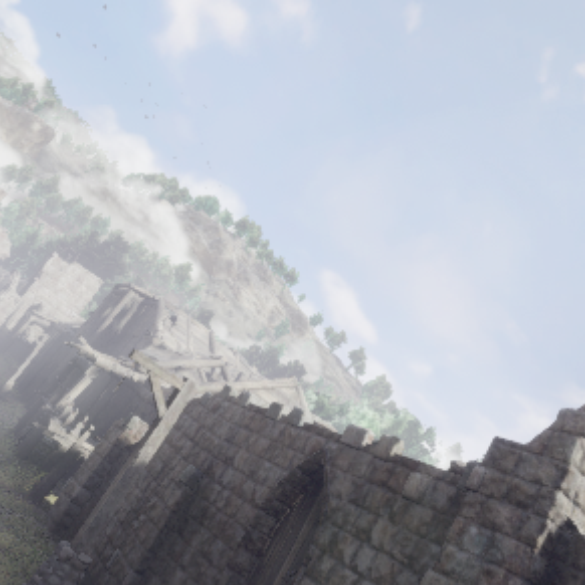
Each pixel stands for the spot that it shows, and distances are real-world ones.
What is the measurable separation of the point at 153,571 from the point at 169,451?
349 cm

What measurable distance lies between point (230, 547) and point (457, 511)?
210 inches

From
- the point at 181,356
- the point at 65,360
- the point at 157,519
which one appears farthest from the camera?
the point at 65,360

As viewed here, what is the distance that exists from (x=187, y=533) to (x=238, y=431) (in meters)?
2.28

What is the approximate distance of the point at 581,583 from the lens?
7.24 metres

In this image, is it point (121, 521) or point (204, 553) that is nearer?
point (204, 553)

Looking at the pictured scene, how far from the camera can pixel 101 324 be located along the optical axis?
152ft

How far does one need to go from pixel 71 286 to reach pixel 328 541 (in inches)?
2729

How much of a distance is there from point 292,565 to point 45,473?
13263mm

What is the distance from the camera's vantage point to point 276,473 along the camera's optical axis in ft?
42.6

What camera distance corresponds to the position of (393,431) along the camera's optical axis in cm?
4022

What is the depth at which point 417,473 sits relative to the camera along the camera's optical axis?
10.0 metres

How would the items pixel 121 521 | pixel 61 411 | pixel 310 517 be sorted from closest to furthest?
pixel 310 517 → pixel 121 521 → pixel 61 411

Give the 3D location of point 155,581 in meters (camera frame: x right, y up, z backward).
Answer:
(-2.67, -5.78, -13.95)

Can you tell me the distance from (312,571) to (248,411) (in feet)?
16.6

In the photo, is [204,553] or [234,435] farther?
[234,435]

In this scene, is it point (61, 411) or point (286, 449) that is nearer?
point (286, 449)

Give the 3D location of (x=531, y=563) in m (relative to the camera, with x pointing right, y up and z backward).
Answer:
(2.79, -3.10, -7.55)

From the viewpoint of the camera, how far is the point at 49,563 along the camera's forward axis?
12.6 meters

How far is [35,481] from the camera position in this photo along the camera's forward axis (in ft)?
73.1

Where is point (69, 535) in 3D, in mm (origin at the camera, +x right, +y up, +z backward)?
(-5869, -6439, -18612)

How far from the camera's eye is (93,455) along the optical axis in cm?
2014

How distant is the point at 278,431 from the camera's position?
13772 millimetres
